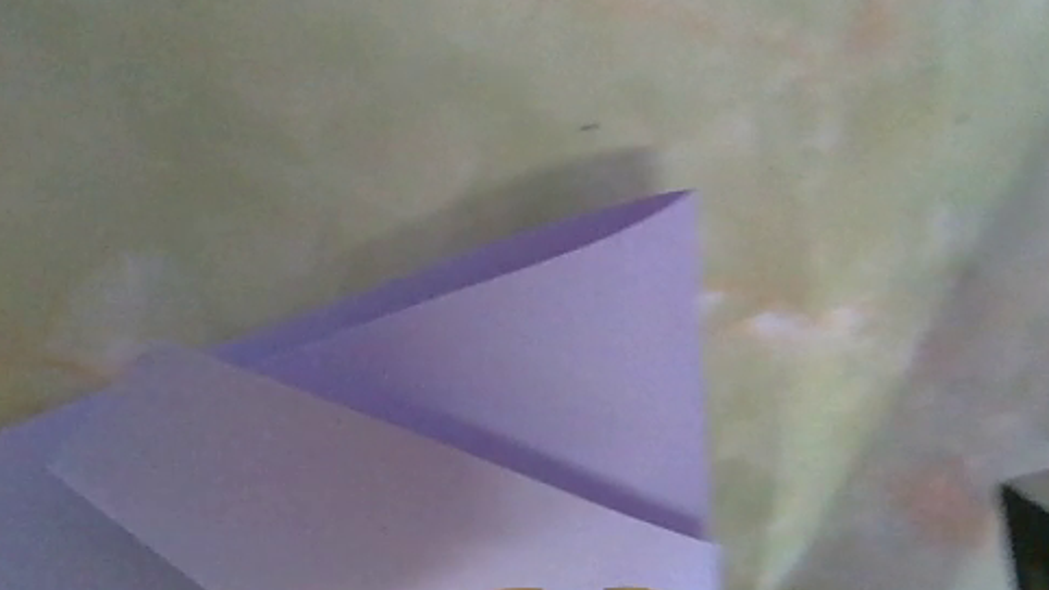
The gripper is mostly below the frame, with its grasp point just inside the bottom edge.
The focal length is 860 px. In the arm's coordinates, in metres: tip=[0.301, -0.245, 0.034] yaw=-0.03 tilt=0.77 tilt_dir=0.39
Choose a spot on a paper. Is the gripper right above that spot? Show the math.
Paper: pixel (523, 377)
Where the gripper would land: (467, 511)
Gap right in the image ~ 0.010 m
Gap up in the image ~ 0.015 m
Image right, in the arm's axes = (cos(yaw), sin(yaw)) = (cos(-0.03), sin(-0.03)) = (1.000, -0.030)
Image up, in the arm's axes = (-sin(yaw), cos(yaw)) = (0.030, 1.000)
Move = gap right * image right + gap up * image up = 0.010 * (1.000, -0.030) + 0.015 * (0.030, 1.000) = (0.010, 0.015) m
Goal = tip + move = (0.301, -0.245) + (0.010, 0.015) = (0.311, -0.230) m
Distance to move = sqrt(0.010**2 + 0.015**2) = 0.018 m
Lined up (within 0.02 m)? 0.018 < 0.02, so yes
